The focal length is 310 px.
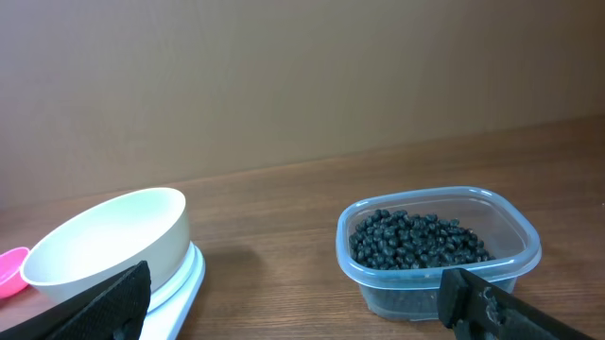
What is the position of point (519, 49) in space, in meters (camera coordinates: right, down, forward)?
(0.373, -0.203, 0.515)

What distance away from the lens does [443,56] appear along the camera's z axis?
53.1cm

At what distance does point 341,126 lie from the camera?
60.5 cm

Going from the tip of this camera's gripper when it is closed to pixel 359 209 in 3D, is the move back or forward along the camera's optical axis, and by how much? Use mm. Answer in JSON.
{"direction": "forward", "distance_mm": 226}

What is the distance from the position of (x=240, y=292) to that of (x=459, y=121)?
0.495 m

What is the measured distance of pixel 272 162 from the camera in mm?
655

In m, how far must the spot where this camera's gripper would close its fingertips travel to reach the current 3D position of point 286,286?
0.265

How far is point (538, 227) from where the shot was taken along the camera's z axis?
0.340 m

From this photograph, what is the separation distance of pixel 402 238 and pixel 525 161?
320 mm

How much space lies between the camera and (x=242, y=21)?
1.758ft

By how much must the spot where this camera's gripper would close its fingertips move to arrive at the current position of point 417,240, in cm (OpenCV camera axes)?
(10.7, 2.9, 18.1)

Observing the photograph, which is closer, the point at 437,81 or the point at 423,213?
the point at 423,213

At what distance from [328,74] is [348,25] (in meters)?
0.088

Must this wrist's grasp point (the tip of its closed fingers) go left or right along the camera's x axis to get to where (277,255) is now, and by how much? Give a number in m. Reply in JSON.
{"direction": "left", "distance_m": 0.028}

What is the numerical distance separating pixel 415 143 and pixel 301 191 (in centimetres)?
25.4

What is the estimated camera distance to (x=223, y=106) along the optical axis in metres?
0.609

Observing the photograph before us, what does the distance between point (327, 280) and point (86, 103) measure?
2.028ft

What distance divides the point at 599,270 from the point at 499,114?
1.184ft

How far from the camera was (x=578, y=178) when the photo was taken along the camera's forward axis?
402 millimetres

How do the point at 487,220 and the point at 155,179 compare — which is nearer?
the point at 487,220

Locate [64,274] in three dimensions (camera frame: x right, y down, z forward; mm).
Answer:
(-261, 117, 337)

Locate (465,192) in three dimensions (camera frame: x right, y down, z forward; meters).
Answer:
(0.167, 0.023, 0.306)

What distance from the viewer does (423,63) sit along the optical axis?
0.540m

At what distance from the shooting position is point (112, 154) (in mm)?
683

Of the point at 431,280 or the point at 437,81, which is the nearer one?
the point at 431,280

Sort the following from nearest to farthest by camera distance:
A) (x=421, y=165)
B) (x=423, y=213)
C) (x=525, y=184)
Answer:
1. (x=423, y=213)
2. (x=525, y=184)
3. (x=421, y=165)

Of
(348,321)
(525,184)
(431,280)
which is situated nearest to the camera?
(431,280)
